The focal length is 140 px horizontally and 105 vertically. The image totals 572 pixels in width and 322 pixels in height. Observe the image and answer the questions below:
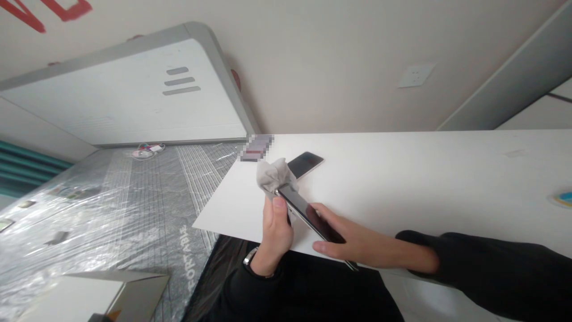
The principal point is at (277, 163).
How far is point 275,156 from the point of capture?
19.15 inches

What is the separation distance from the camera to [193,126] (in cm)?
83.9

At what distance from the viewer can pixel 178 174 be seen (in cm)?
77.3

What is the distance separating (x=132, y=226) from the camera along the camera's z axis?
1.913ft

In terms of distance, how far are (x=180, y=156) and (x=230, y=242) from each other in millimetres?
732

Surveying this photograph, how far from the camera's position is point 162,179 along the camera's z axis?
771mm

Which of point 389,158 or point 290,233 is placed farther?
point 389,158

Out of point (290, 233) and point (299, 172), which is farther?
point (299, 172)

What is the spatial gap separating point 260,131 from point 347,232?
0.806 metres

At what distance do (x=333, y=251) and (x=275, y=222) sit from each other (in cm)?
7.9

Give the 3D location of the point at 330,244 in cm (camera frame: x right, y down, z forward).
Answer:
(6.5, 13.2, 17.3)

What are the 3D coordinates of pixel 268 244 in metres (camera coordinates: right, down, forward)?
(-0.012, 0.151, 0.198)

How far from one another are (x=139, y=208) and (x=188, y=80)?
0.778 m

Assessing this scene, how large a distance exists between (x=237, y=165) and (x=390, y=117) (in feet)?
2.564

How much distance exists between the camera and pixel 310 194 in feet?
1.104

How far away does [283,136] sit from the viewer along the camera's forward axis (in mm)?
523

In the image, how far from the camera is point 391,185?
0.336 meters

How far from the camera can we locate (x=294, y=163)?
1.330ft

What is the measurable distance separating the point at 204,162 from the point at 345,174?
2.398 ft

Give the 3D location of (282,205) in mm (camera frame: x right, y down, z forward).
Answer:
(8, 75, 189)
